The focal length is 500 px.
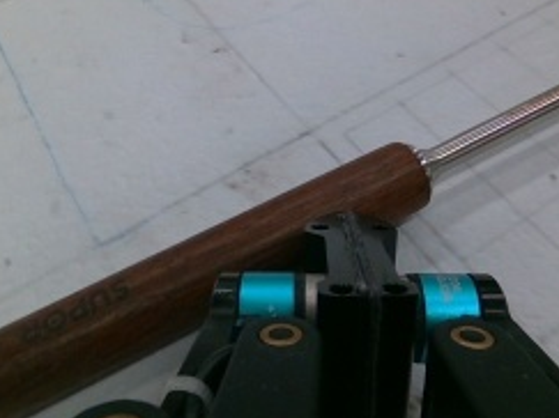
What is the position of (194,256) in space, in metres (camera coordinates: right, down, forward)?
(-0.016, 0.009, 0.097)

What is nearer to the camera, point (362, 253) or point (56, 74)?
point (362, 253)

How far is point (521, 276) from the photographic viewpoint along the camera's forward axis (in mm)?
108

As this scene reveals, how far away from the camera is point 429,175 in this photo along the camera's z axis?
0.395 ft

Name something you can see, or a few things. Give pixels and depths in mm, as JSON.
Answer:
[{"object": "wooden-handled steel ladle", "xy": [155, 290], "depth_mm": 95}]

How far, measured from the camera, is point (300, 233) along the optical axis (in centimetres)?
9.9

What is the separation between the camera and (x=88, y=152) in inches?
5.65

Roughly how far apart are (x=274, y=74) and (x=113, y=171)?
0.056 meters

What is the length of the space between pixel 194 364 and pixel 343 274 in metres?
0.026

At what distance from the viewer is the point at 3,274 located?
12.3cm

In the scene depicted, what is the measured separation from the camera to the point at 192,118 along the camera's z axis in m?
0.147

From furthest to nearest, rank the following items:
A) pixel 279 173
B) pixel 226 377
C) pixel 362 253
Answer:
pixel 279 173 → pixel 362 253 → pixel 226 377

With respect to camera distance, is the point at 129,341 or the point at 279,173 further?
the point at 279,173

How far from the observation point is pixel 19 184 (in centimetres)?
13.9

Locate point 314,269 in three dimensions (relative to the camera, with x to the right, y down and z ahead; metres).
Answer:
(0.007, 0.012, 0.096)

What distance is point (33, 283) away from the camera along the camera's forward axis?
121 millimetres

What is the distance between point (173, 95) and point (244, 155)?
0.112 feet

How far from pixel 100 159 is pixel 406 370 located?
10.4 centimetres
